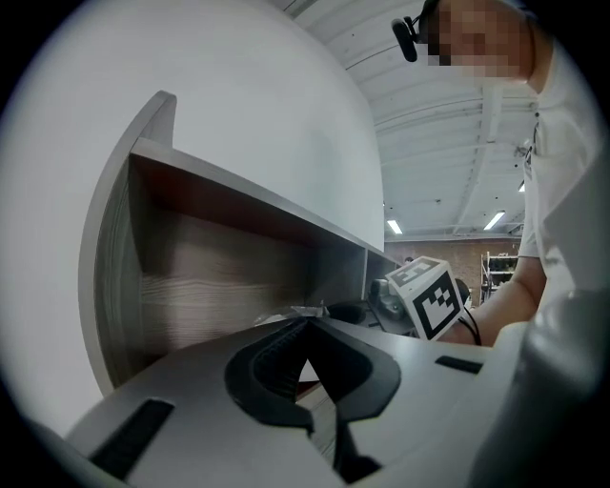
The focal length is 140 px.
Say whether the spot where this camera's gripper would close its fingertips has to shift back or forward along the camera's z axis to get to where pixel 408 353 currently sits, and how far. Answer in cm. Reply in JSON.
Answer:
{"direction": "back", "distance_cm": 6.6}

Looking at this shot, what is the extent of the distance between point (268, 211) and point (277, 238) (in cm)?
14.6

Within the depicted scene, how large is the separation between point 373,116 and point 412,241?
177.40 inches

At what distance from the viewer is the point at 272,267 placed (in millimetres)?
267

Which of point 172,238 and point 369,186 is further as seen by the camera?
point 369,186

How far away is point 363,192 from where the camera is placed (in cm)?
62.2

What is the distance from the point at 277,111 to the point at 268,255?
34.7 cm

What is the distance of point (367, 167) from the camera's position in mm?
700

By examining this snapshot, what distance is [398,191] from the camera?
2.462 metres

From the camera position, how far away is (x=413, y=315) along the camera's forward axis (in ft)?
0.343

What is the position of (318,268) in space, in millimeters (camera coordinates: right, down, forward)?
(32, 58, 316)

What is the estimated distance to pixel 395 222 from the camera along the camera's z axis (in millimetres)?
3195

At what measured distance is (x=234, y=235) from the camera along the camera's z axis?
219mm

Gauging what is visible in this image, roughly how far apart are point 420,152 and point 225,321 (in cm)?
256.1

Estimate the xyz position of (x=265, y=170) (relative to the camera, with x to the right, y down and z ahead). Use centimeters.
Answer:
(-7.7, -14.3, 26.1)

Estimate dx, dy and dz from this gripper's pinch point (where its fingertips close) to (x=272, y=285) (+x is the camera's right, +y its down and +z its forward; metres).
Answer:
(-0.070, 0.029, 0.155)

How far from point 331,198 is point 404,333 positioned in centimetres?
38.3

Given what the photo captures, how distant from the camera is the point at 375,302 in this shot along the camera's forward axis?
0.169 m

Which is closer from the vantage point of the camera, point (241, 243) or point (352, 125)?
point (241, 243)

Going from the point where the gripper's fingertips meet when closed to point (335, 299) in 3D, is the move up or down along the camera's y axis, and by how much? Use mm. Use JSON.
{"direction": "down", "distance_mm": 61}

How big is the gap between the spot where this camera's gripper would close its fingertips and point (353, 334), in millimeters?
43

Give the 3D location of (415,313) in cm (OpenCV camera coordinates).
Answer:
(10.1, 6.5, 10.4)

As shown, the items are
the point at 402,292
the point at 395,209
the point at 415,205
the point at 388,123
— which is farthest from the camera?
the point at 395,209

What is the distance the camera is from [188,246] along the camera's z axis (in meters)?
0.167

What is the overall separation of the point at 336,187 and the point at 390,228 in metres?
4.706

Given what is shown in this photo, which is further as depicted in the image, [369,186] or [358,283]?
[369,186]

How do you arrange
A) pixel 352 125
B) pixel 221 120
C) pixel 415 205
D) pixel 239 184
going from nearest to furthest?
pixel 239 184 < pixel 221 120 < pixel 352 125 < pixel 415 205
